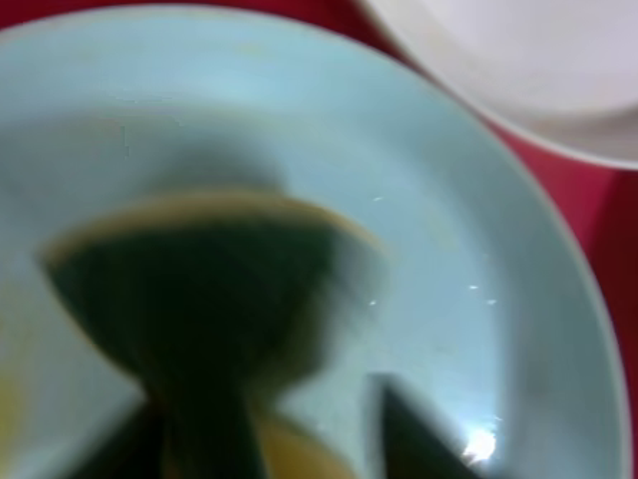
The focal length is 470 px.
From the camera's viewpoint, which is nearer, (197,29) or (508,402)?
(197,29)

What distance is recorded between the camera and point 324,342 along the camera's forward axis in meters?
0.112

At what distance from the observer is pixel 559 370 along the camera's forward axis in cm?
12.4

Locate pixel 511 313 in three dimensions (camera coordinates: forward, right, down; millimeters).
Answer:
(124, 49, 19)

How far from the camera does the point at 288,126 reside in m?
0.108

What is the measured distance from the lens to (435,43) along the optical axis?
0.124 meters

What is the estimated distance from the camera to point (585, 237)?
0.142m

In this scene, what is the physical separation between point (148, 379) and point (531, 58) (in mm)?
133

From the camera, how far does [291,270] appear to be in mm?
110

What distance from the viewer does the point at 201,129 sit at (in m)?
0.104

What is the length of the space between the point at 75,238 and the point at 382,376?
0.080 metres

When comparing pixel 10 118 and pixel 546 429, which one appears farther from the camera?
pixel 546 429

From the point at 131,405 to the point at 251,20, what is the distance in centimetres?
8.8

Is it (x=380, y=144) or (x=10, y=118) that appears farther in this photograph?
(x=380, y=144)

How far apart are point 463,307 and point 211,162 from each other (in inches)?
2.86

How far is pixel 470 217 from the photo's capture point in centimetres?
11.6

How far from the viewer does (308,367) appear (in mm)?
111

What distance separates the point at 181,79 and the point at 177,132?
1.2cm

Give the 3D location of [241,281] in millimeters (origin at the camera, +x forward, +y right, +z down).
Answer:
(106, -18, 10)

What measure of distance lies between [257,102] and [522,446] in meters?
0.109

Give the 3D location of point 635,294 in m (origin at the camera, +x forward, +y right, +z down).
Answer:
(0.146, 0.093, 0.016)
